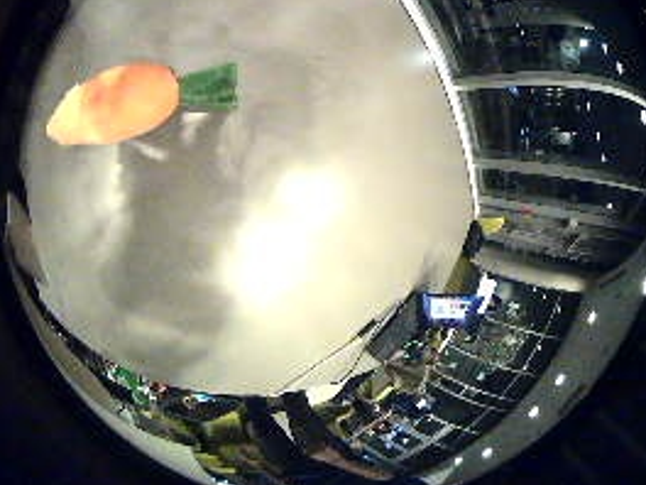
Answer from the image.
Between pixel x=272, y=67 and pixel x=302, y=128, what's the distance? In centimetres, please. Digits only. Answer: 8.5
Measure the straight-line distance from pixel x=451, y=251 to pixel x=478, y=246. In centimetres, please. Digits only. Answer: 149.9
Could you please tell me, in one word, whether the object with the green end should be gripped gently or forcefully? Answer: Gently
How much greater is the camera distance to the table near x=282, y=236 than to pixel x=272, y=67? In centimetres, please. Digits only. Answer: 10.8
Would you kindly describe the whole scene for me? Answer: This is a wide-angle, fisheye-like view of a pale, shiny surface with an orange, carrot-like object with a green end lying on it. A bright glare reflects off the surface near the middle. Around the edges there are dark areas with small lights, a lit screen and some cluttered items.
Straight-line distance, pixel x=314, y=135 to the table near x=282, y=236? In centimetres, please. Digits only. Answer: 14.1
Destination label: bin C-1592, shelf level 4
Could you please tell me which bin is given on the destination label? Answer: The bin on the label is C-1592.
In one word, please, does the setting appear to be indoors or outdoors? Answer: Indoors
